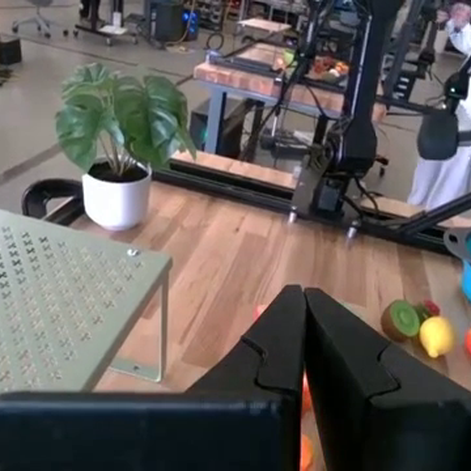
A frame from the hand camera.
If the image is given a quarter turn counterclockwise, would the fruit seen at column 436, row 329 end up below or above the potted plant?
Above.

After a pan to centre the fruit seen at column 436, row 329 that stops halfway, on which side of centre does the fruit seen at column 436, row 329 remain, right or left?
Right.

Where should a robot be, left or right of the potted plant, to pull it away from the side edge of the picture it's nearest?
Right.

